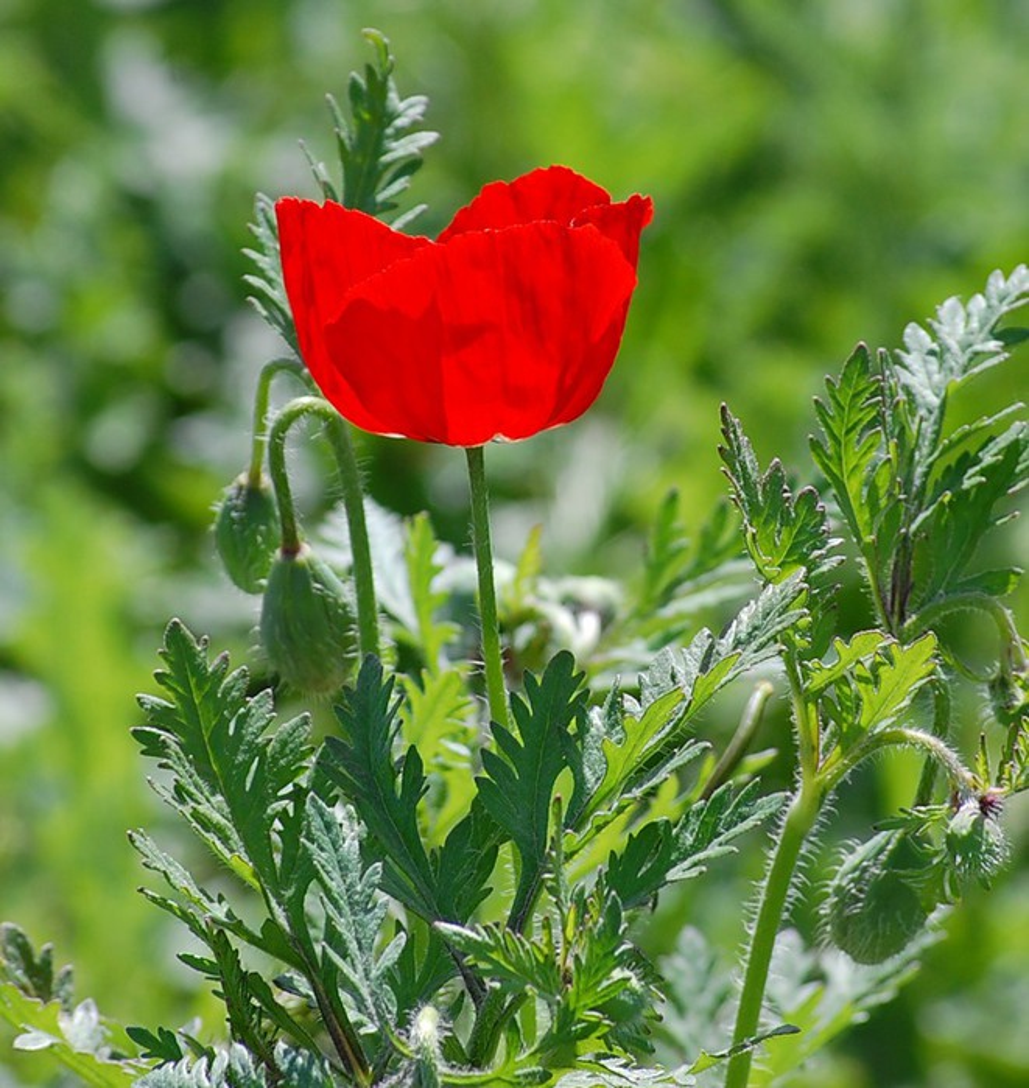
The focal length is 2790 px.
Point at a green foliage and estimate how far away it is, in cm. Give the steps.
Pixel: (531, 769)
Opposite edges: (516, 928), (559, 654)
Size in pixels = √((559 − 516)² + (928 − 654)²) = 277 px
Physical size ≈ 4.6 cm
Distance = focal length × physical size ÷ size in pixels = 2790 × 4.6 ÷ 277 = 46.3 cm
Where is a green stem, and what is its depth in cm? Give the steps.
Pixel: (488, 586)
Opposite edges: (472, 445), (500, 722)
Size in pixels = √((500 − 472)² + (722 − 445)²) = 278 px
Physical size ≈ 4.7 cm
Distance = focal length × physical size ÷ size in pixels = 2790 × 4.7 ÷ 278 = 47.2 cm
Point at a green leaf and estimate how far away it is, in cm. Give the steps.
Pixel: (223, 755)
Opposite edges: (173, 621), (276, 886)
Size in pixels = √((276 − 173)² + (886 − 621)²) = 284 px
Physical size ≈ 4.7 cm
Distance = focal length × physical size ÷ size in pixels = 2790 × 4.7 ÷ 284 = 46.2 cm
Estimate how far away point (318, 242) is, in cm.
47.3
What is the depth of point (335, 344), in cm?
46.5
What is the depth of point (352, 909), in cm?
45.6
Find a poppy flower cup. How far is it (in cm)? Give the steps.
Pixel: (466, 307)
Opposite edges: (298, 332), (634, 285)
Size in pixels = √((634 − 298)² + (332 − 285)²) = 339 px
Physical size ≈ 5.7 cm
Distance = focal length × physical size ÷ size in pixels = 2790 × 5.7 ÷ 339 = 46.9 cm
